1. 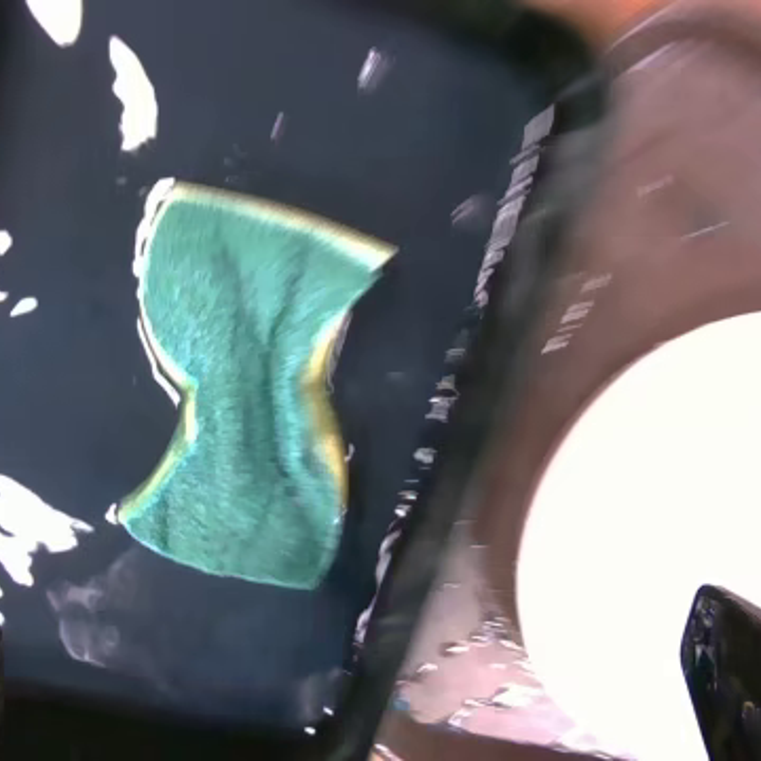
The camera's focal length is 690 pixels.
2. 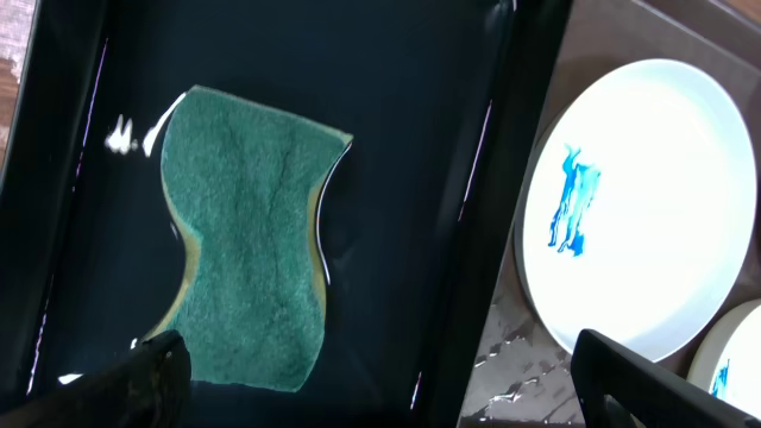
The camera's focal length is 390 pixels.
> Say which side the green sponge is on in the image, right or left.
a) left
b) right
a
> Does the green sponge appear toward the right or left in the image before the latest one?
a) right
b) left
b
